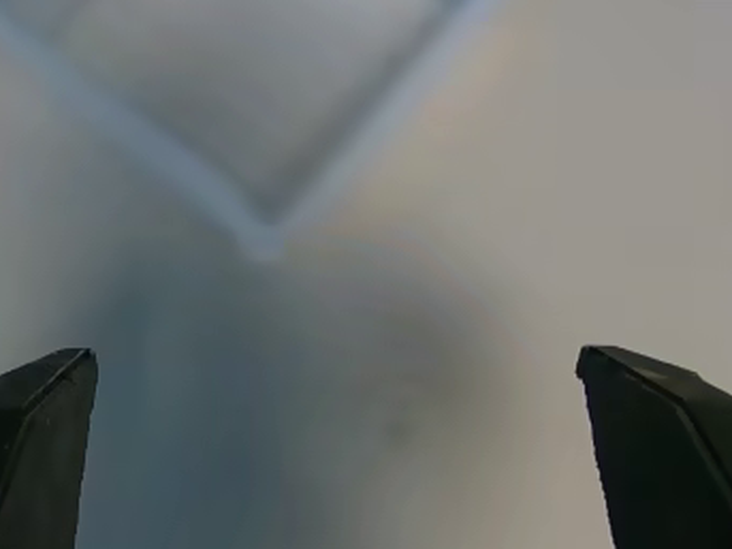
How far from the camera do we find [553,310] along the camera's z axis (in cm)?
18.2

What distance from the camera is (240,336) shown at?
18.0 centimetres

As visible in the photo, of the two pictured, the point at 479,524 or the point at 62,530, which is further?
the point at 479,524

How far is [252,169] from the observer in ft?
0.637

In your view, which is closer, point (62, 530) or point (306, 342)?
point (62, 530)

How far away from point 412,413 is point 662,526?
0.077 metres

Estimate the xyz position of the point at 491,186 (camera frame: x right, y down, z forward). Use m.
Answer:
(0.028, -0.019, 0.194)

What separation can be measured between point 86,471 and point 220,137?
0.268ft

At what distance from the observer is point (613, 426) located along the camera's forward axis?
0.117m

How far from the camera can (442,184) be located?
194 millimetres

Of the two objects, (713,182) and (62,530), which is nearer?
(62,530)

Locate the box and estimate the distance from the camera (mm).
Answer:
(231,18), 211 mm

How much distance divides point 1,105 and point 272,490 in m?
0.115

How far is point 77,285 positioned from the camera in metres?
0.184

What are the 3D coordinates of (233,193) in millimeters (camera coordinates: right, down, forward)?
(-30, -19, 192)

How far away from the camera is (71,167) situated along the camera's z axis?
0.638 feet

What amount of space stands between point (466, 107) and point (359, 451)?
84 millimetres

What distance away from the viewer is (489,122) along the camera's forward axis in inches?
7.87
